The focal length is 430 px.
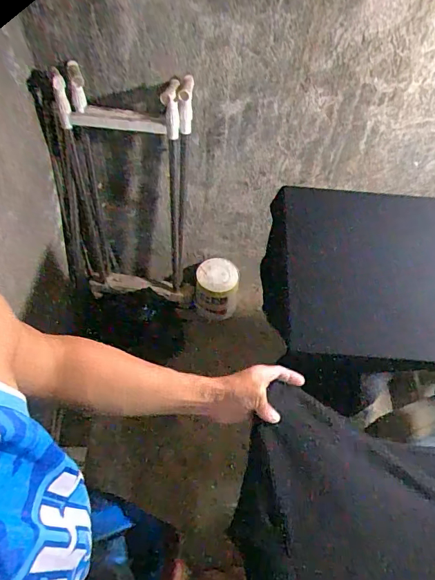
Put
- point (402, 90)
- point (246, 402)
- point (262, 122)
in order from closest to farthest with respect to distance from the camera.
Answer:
point (246, 402), point (402, 90), point (262, 122)

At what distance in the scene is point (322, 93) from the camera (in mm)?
1148

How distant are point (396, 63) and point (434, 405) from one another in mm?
1005

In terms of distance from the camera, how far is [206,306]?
1.671 m

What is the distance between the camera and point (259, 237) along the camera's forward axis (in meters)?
1.561

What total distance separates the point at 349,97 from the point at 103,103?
0.687 m

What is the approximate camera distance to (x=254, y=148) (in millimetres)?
1309

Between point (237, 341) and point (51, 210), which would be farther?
point (237, 341)

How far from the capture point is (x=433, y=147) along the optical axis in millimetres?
1252

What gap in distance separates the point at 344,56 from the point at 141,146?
61.1 cm

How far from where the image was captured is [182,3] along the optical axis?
98.6 cm

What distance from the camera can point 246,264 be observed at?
1.649 m

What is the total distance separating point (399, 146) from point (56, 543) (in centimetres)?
128.2

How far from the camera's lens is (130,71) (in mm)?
1164

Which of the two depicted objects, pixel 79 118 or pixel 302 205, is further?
pixel 79 118

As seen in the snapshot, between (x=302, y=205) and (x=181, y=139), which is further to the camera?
(x=181, y=139)

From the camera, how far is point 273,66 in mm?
1111

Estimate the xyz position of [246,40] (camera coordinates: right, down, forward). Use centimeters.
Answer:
(7.2, -61.5, 106.7)

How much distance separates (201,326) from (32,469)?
4.835 feet

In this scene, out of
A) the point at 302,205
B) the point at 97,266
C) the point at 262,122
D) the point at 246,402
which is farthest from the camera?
the point at 97,266

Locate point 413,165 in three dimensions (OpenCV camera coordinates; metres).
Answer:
(0.591, -0.375, 1.303)

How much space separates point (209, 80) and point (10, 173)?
1.843 ft

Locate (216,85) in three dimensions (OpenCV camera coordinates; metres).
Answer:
(-0.003, -0.546, 1.156)
